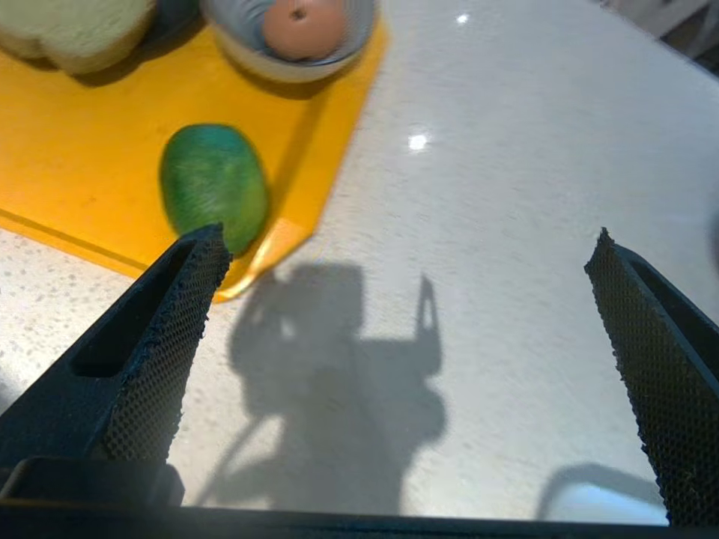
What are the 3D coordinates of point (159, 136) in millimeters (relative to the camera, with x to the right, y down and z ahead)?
(-134, -89, 324)

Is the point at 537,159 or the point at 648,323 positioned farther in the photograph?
the point at 537,159

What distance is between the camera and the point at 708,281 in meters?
0.462

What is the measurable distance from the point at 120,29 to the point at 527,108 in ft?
1.067

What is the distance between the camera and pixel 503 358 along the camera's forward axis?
0.377m

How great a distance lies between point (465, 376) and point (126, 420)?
0.317 metres

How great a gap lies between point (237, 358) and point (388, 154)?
0.190 m

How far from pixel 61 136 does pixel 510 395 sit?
0.361m

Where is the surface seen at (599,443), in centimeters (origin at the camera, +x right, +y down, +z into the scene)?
(19.5, 14.2, 39.0)

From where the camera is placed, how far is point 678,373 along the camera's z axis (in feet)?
0.279

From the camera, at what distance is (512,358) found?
1.244 ft

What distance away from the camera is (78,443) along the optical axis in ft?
0.215

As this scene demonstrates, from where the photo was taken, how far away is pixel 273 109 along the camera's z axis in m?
0.353

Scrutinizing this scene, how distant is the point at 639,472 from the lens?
397 millimetres

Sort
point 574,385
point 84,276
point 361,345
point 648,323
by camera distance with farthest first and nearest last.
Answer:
point 574,385 > point 361,345 > point 84,276 > point 648,323

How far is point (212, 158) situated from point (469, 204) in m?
0.212

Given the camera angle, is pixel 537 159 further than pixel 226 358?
Yes

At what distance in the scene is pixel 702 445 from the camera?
78 mm

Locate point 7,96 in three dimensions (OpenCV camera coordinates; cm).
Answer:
(-21.8, -10.8, 30.0)

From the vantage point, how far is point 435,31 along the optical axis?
41.4 cm

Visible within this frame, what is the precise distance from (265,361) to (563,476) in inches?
9.81

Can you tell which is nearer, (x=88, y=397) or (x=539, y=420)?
(x=88, y=397)

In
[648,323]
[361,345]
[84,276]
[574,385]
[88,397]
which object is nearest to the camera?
[88,397]
